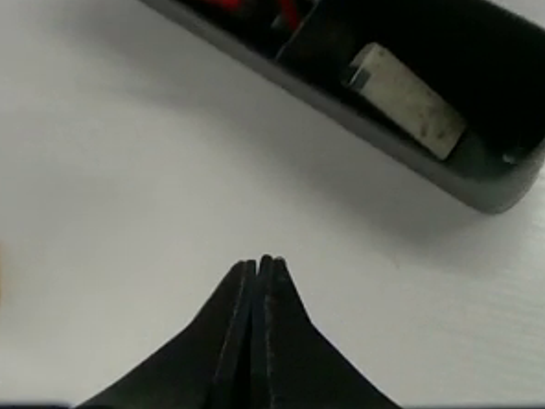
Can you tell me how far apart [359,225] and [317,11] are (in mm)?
109

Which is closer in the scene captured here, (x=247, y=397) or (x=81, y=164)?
(x=247, y=397)

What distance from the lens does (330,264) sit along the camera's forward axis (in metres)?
0.32

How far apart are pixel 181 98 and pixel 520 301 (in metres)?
0.18

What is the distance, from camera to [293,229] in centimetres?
32.8

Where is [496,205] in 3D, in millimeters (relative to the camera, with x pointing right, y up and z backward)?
(84, 0, -271)

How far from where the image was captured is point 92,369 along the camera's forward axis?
0.35m

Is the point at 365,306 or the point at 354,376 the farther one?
the point at 365,306

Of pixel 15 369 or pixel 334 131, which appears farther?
pixel 15 369

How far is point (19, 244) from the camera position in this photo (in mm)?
370

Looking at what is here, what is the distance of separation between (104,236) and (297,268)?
9.9 cm

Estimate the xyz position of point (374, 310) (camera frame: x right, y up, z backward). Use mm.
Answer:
(44, -45, -311)

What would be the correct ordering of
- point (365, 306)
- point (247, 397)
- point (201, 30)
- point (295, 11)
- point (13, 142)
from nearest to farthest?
1. point (247, 397)
2. point (295, 11)
3. point (365, 306)
4. point (201, 30)
5. point (13, 142)

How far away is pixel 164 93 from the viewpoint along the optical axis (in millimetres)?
359

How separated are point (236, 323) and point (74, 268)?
0.27m

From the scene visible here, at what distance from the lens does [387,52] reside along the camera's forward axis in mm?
281

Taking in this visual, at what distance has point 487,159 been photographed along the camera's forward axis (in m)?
0.30

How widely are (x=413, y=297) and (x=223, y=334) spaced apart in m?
0.21

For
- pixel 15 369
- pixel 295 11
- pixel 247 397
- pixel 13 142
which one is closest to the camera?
pixel 247 397

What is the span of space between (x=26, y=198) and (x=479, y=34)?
0.24 meters

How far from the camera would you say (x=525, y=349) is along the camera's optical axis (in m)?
0.29

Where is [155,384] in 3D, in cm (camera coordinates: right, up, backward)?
(-1.4, -2.1, -8.7)

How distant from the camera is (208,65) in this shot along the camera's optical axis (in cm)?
35.4
